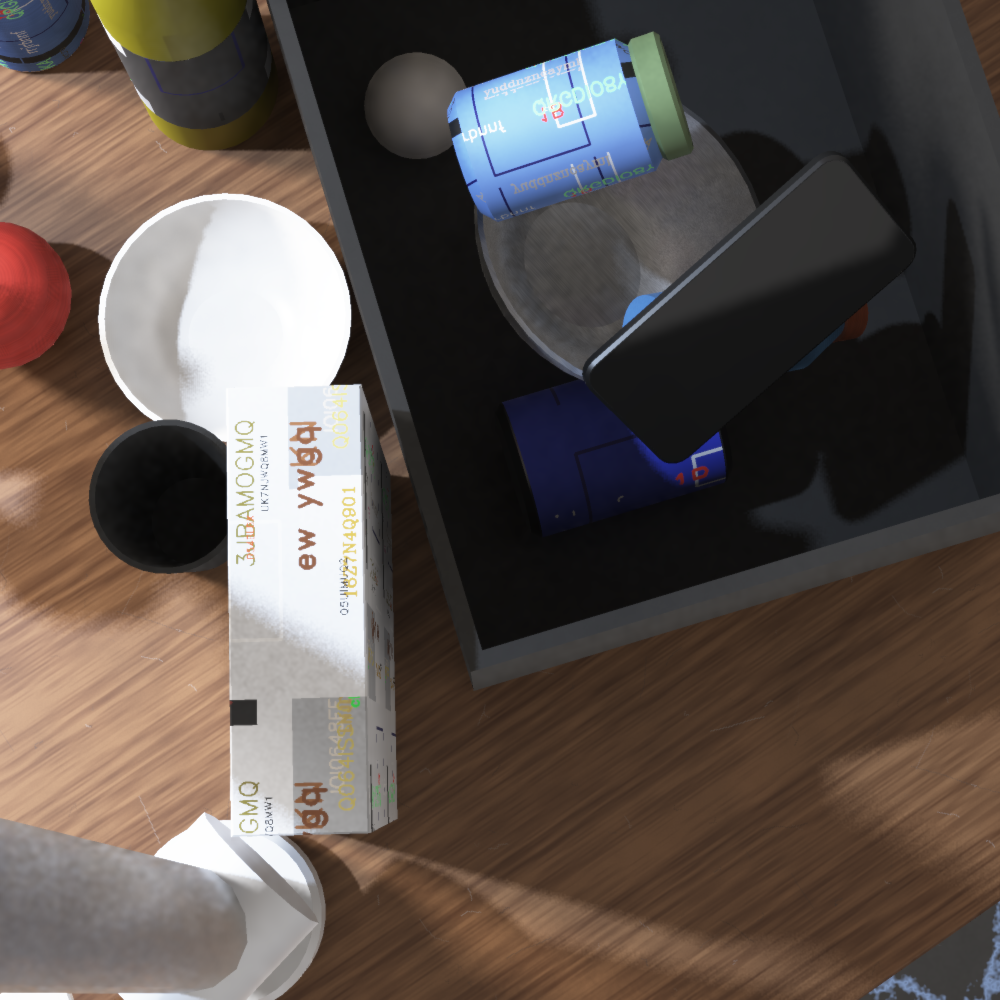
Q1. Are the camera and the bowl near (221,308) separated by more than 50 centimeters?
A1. Yes

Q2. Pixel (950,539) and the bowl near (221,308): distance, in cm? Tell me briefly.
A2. From pixel (950,539) to the bowl near (221,308) it is 41.0 centimeters.

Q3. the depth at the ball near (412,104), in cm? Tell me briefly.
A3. The estimated depth of the ball near (412,104) from the camera is 113.1 centimeters.

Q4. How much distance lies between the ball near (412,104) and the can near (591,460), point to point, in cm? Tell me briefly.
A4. The 3D distance between the ball near (412,104) and the can near (591,460) comes to 21.4 centimeters.

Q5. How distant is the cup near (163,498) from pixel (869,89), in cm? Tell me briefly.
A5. Measured in 3D, the distance from pixel (869,89) to the cup near (163,498) is 43.6 centimeters.

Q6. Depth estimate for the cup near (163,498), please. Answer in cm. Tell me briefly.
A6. Looking through the camera, the cup near (163,498) is about 115.9 centimeters away.

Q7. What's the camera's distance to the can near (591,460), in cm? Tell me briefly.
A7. The distance from the camera to the can near (591,460) is 109.1 centimeters.

